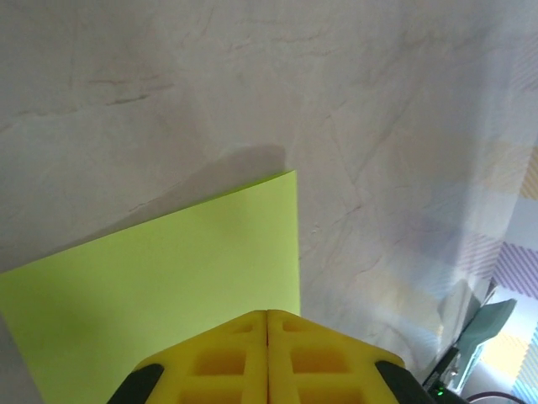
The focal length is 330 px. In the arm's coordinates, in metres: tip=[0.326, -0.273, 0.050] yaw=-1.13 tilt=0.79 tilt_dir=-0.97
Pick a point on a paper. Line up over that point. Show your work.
Paper: at (168, 269)
Where the gripper would land: (204, 285)
Offset right in the picture: about -0.012 m
Offset up in the picture: about 0.011 m
Picture right, in the arm's axes = (cos(yaw), sin(yaw)) = (cos(-1.13), sin(-1.13)) = (0.427, -0.904)
Picture up, in the arm's axes = (-sin(yaw), cos(yaw)) = (0.904, 0.427)
Move = offset right * picture right + offset up * picture up = -0.012 * (0.427, -0.904) + 0.011 * (0.904, 0.427) = (0.005, 0.016) m
Goal = tip + move = (0.326, -0.273) + (0.005, 0.016) = (0.331, -0.257) m
Length of the move = sqrt(0.005^2 + 0.016^2) = 0.017 m
Lined up to begin with (within 0.02 m)? 0.017 < 0.02, so yes
